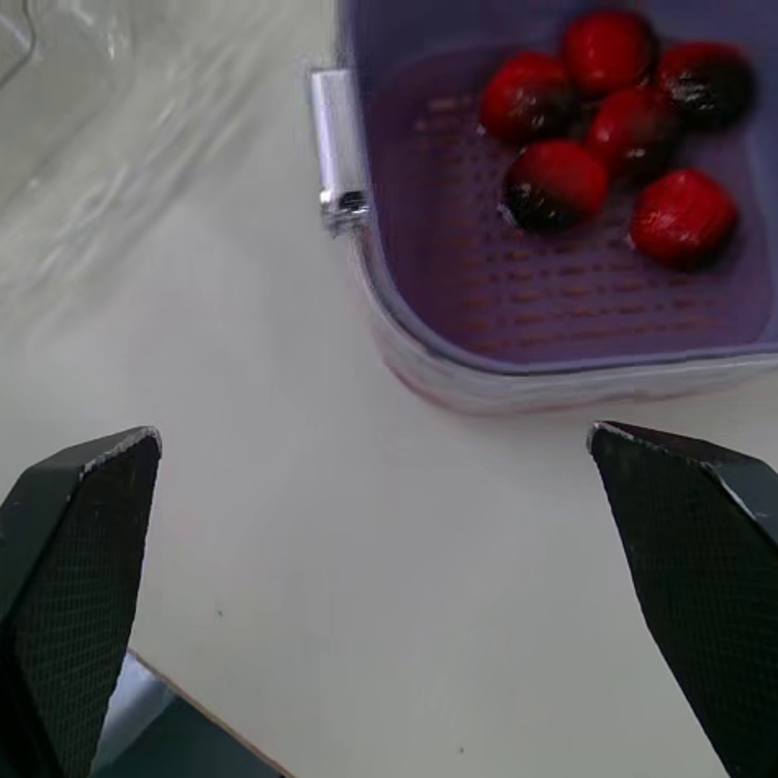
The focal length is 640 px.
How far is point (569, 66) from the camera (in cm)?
22.5
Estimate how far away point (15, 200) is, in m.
0.258
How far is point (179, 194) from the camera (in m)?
0.253
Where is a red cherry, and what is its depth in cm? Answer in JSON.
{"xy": [685, 220], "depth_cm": 20.9}
